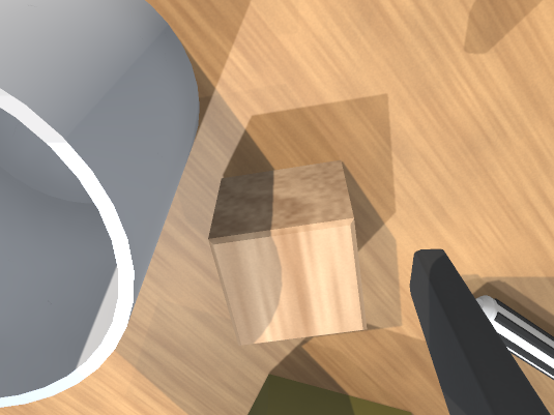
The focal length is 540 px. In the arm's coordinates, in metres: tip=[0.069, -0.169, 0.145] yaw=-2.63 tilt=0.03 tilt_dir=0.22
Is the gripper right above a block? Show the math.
Block: pixel (288, 254)
Spot straight below the gripper: (219, 155)
Error right in the picture ≈ 0.024 m
Error up in the picture ≈ -0.014 m
Picture right, in the arm's axes = (cos(yaw), sin(yaw)) = (cos(-2.63), sin(-2.63)) = (-0.872, -0.490)
Picture up, in the arm's axes = (-sin(yaw), cos(yaw)) = (0.490, -0.872)
Move = error right × picture right + error up × picture up = 0.024 × (-0.872, -0.490) + (-0.014) × (0.490, -0.872) = (-0.028, 0.000) m
New position = tip + move = (0.069, -0.169) + (-0.028, 0.000) = (0.041, -0.169) m
Distance to move = √((-0.028)² + 0.000²) = 0.028 m
Lined up (within 0.02 m)? 0.028 ≥ 0.02, so no
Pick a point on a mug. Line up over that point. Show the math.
Mug: pixel (25, 198)
Spot straight below the gripper: (219, 155)
Error right in the picture ≈ -0.068 m
Error up in the picture ≈ -0.011 m
Picture right, in the arm's axes = (cos(yaw), sin(yaw)) = (cos(-2.63), sin(-2.63)) = (-0.872, -0.490)
Picture up, in the arm's axes = (-sin(yaw), cos(yaw)) = (0.490, -0.872)
Move = error right × picture right + error up × picture up = -0.068 × (-0.872, -0.490) + (-0.011) × (0.490, -0.872) = (0.054, 0.043) m
New position = tip + move = (0.069, -0.169) + (0.054, 0.043) = (0.123, -0.126) m
Distance to move = √(0.054² + 0.043²) = 0.069 m
Lined up to begin with (within 0.02 m)? 0.069 ≥ 0.02, so no
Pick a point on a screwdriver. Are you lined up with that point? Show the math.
Screwdriver: pixel (543, 350)
Spot straight below the gripper: (219, 155)
Error right in the picture ≈ 0.130 m
Error up in the picture ≈ -0.085 m
Picture right, in the arm's axes = (cos(yaw), sin(yaw)) = (cos(-2.63), sin(-2.63)) = (-0.872, -0.490)
Picture up, in the arm's axes = (-sin(yaw), cos(yaw)) = (0.490, -0.872)
Move = error right × picture right + error up × picture up = 0.130 × (-0.872, -0.490) + (-0.085) × (0.490, -0.872) = (-0.155, 0.010) m
New position = tip + move = (0.069, -0.169) + (-0.155, 0.010) = (-0.086, -0.159) m
Distance to move = √((-0.155)² + 0.010²) = 0.155 m
Lined up (within 0.02 m)? 0.155 ≥ 0.02, so no
